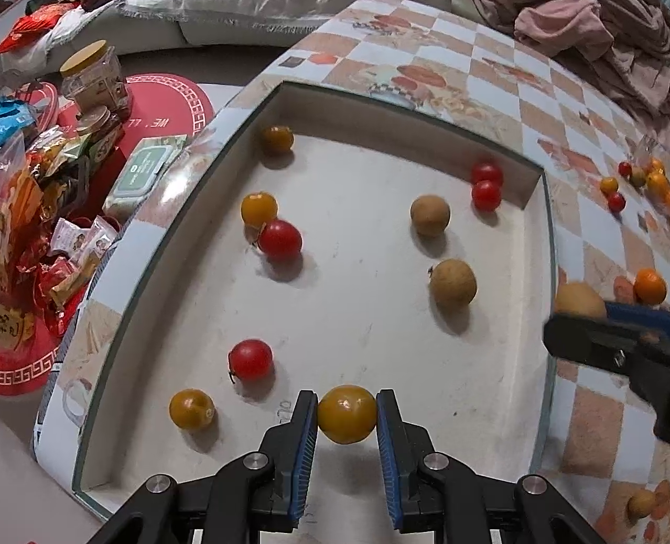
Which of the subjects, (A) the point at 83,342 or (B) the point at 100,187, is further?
(B) the point at 100,187

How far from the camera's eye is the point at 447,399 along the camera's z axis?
153 millimetres

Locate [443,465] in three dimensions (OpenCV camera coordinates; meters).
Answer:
(0.028, 0.049, 0.069)

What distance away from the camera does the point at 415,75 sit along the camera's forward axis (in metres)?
0.291

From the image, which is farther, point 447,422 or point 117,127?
point 117,127

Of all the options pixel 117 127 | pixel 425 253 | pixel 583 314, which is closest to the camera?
pixel 583 314

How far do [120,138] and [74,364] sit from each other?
53.7 cm

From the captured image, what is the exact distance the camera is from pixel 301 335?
0.162m

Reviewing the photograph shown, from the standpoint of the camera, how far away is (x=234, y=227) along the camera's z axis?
19.0 cm

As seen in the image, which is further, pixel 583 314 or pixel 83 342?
pixel 83 342

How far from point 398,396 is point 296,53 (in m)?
0.346

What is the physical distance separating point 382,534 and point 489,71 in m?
0.475

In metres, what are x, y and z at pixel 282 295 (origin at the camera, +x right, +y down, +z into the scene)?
(-0.028, 0.012, 0.171)

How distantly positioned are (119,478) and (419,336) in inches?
7.33

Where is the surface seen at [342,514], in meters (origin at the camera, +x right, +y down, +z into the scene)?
(0.002, 0.115, 0.123)

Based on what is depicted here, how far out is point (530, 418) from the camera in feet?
0.430

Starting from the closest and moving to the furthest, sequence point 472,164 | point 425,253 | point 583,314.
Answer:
point 583,314 < point 425,253 < point 472,164

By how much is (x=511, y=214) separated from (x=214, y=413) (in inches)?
9.30

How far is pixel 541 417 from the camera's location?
123 mm

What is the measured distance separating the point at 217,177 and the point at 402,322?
137 millimetres

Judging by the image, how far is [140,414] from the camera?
138 mm

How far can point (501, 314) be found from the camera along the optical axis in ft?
0.584

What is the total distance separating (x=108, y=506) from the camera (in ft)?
0.309
